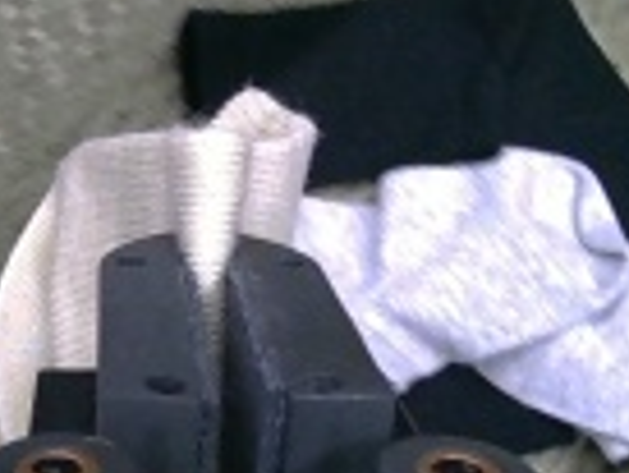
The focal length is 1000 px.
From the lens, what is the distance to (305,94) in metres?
0.373

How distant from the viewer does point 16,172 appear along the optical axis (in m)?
0.355

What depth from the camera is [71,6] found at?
0.308m

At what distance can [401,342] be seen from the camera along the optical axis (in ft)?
1.086

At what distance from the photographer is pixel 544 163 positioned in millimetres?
370

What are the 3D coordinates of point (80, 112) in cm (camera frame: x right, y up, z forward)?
(-8.5, 4.5, 35.7)

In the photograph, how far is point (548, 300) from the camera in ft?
1.087

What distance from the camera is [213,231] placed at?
0.121 metres

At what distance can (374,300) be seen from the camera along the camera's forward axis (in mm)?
331

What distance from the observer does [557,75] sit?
1.272ft

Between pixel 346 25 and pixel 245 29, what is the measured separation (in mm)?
38

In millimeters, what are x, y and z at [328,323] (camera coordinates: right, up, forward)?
(1, -9, 98)

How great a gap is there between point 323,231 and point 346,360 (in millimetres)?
261

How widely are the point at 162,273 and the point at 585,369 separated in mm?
244

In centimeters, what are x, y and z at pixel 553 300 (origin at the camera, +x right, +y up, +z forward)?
(7.3, -2.1, 33.1)
